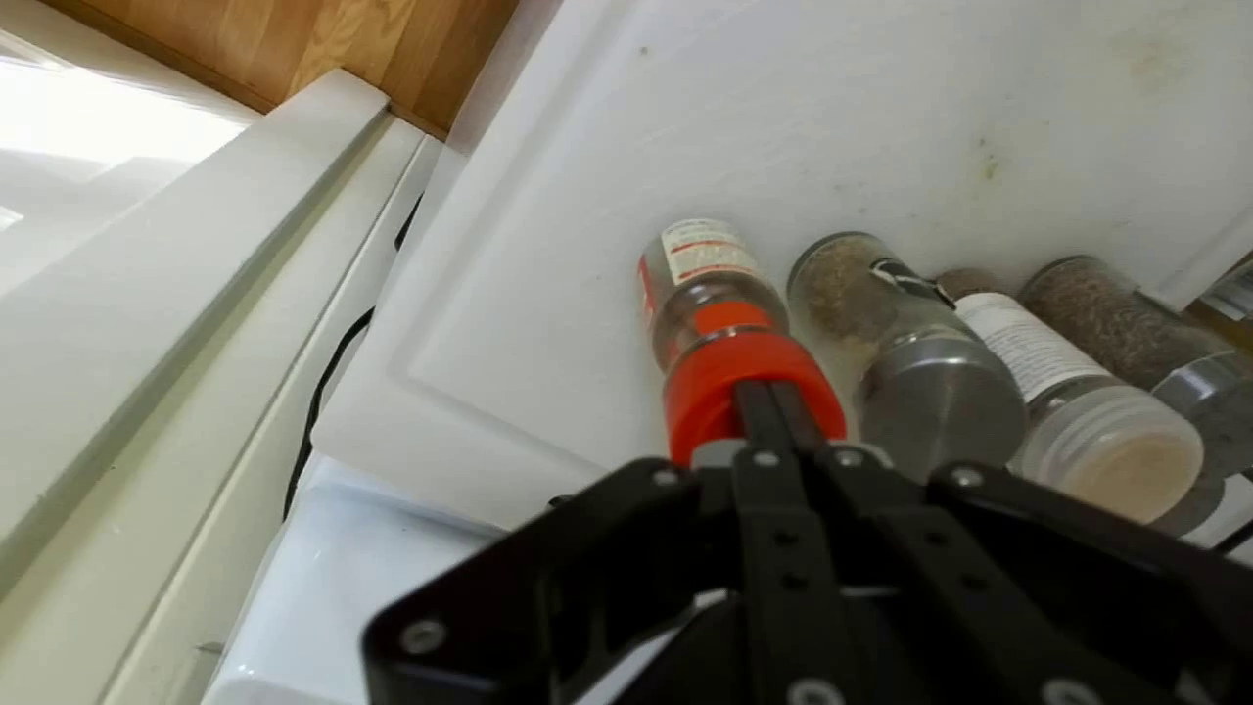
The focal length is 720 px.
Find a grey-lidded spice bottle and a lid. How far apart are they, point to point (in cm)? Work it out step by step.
Grey-lidded spice bottle: at (924, 385), depth: about 19.3 cm
Lid: at (1111, 448), depth: about 20.0 cm
Offset in the image plane: about 5.8 cm
Depth offset = 20.0 - 19.3 = 0.7 cm
Straight-line distance = sqrt(offset in the image plane^2 + depth offset^2) = sqrt(5.8^2 + 0.7^2) = 5.8 cm
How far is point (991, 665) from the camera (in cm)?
7.3
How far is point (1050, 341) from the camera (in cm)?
23.7
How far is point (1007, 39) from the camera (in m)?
0.240
